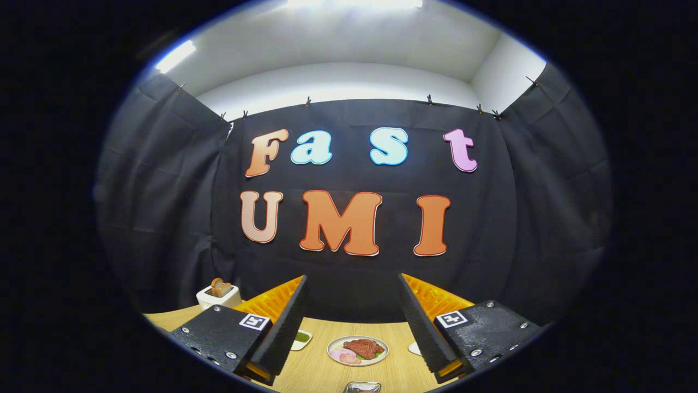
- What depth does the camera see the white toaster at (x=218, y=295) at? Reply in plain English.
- The white toaster at (x=218, y=295) sits about 421 mm away.
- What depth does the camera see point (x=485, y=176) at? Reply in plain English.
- Point (x=485, y=176) sits about 735 mm away.
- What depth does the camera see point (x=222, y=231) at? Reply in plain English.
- Point (x=222, y=231) sits about 869 mm away.
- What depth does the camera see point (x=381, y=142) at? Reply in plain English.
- Point (x=381, y=142) sits about 841 mm away.
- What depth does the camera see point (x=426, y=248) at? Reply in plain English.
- Point (x=426, y=248) sits about 729 mm away.
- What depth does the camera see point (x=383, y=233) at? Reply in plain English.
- Point (x=383, y=233) sits about 764 mm away.
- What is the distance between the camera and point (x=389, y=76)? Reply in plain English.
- I'd say 965 mm.
